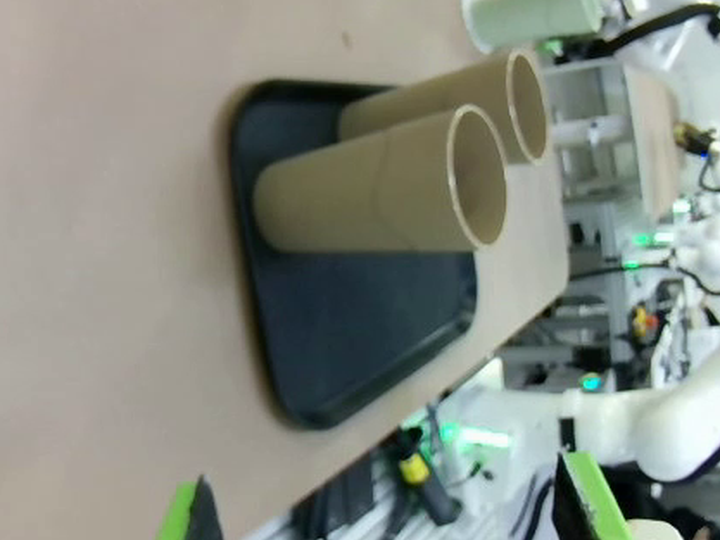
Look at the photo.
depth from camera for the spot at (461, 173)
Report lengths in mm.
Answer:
420 mm
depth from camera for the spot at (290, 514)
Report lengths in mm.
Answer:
657 mm
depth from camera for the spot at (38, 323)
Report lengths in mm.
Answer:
297 mm
